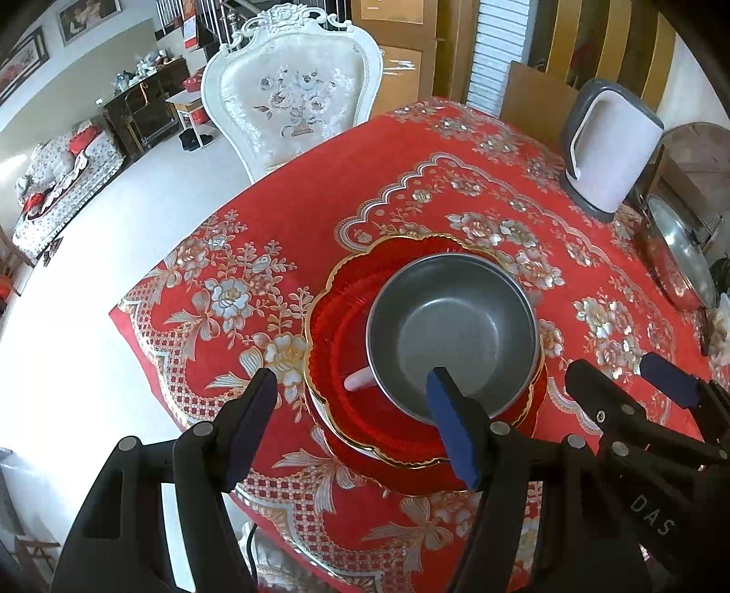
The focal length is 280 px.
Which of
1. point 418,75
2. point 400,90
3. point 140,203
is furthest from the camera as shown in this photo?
point 140,203

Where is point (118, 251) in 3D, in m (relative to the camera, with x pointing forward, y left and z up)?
(1.411, 1.582, 0.324)

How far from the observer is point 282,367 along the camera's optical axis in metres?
0.256

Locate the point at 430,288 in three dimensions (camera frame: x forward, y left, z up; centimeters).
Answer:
(18.2, -5.2, 0.7)

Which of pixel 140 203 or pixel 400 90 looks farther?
pixel 140 203

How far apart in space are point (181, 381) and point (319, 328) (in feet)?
0.606

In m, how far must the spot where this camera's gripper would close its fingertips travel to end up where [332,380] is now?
0.048

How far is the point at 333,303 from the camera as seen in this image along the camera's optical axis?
19.5 cm

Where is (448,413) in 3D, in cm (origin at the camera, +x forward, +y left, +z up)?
(8.8, -3.4, -4.0)

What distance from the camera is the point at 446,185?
37.7cm

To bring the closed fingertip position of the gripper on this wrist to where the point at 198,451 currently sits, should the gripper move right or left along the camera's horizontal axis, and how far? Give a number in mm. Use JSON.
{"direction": "left", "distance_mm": 42}

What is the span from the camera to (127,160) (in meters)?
2.015

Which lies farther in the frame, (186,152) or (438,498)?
(186,152)

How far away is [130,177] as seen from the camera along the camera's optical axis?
191.5cm

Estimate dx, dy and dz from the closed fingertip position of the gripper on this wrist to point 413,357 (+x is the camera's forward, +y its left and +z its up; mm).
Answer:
(55, -43, -5)

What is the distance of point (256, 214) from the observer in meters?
0.360

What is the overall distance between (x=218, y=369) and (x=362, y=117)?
78.7 cm

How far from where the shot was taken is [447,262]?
167 mm

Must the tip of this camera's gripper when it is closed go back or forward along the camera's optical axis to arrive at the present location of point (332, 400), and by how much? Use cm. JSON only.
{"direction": "forward", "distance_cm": 3.6}

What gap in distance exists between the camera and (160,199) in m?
1.643

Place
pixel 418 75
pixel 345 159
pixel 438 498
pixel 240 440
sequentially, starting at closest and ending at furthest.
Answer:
1. pixel 240 440
2. pixel 438 498
3. pixel 345 159
4. pixel 418 75

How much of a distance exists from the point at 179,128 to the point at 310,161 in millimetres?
3171

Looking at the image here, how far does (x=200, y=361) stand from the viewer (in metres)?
0.260

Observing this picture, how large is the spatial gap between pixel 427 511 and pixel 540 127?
111.4 centimetres

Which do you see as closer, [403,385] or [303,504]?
[403,385]

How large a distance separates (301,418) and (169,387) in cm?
15.2

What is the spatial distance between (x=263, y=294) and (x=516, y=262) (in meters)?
0.304
